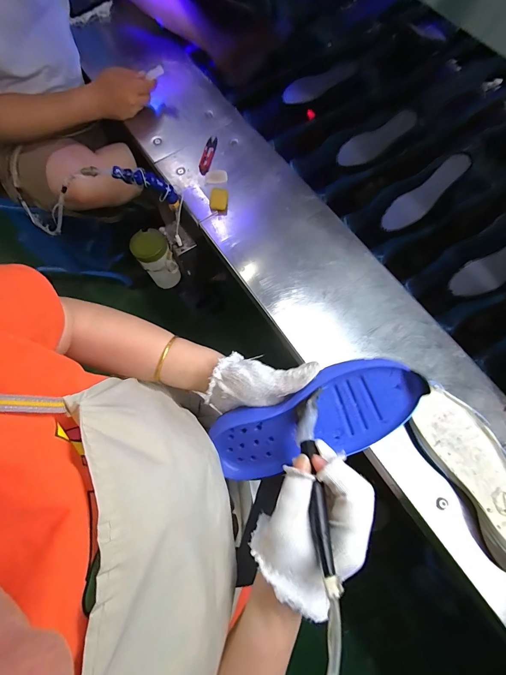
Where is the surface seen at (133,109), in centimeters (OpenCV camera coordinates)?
(-27.3, -52.0, 71.0)

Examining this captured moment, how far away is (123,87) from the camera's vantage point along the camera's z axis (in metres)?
0.675

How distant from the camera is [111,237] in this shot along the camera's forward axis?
1.205m

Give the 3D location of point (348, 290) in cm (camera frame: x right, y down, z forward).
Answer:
(17.6, -8.7, 57.4)

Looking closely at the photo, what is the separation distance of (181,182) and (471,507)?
30.94 inches

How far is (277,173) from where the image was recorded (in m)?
0.681

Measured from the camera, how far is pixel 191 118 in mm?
742

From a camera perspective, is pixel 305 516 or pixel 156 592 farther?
pixel 305 516

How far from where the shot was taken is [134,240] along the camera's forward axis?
667 mm

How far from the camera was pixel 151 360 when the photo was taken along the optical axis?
0.359 meters

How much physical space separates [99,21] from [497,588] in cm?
152.8

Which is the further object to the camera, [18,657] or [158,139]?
[158,139]

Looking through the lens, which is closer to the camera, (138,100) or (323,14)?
(138,100)

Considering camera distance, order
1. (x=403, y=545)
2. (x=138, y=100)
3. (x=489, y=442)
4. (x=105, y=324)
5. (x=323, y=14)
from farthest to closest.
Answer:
(x=403, y=545) → (x=323, y=14) → (x=138, y=100) → (x=489, y=442) → (x=105, y=324)

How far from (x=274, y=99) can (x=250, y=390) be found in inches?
31.49

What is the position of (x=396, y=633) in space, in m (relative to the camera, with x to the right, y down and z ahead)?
(0.428, 0.880, 0.927)

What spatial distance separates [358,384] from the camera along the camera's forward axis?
314 millimetres

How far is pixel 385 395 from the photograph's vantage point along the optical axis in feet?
1.025

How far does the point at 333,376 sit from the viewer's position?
310mm

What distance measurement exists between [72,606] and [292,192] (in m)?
0.694

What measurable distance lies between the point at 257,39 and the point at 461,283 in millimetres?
780

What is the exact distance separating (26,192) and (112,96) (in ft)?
0.947

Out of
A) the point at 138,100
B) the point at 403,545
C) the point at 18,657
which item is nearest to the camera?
the point at 18,657
